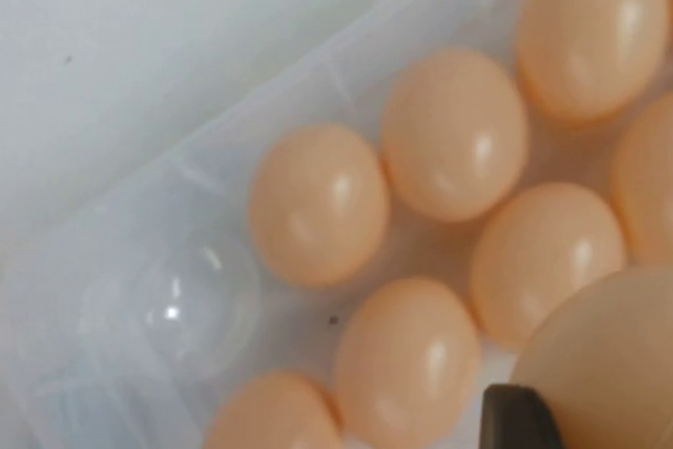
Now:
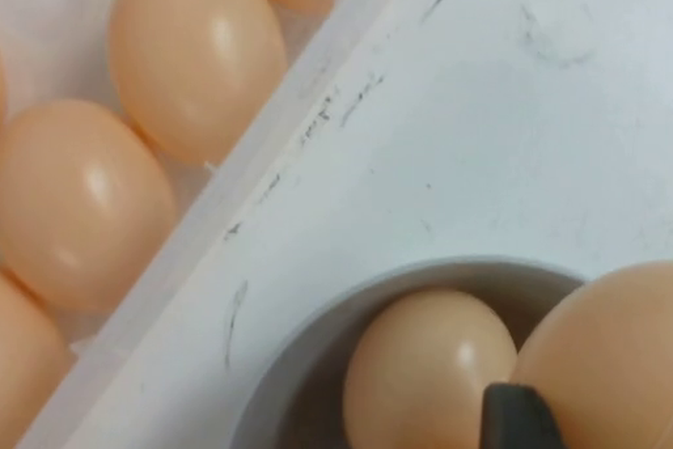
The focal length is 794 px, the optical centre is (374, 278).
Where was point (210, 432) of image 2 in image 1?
out of view
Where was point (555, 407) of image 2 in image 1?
on the gripper
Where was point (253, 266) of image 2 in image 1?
out of view
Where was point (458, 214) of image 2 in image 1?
out of view
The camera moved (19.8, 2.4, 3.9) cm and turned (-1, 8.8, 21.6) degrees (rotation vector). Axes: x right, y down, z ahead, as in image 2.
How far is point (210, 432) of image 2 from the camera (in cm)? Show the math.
Match in image 1: out of view, so can't triangulate
Depth ≈ 21.6 cm
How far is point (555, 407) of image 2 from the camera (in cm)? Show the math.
Match in image 1: it moves with the camera, so can't triangulate
Depth ≈ 12.1 cm
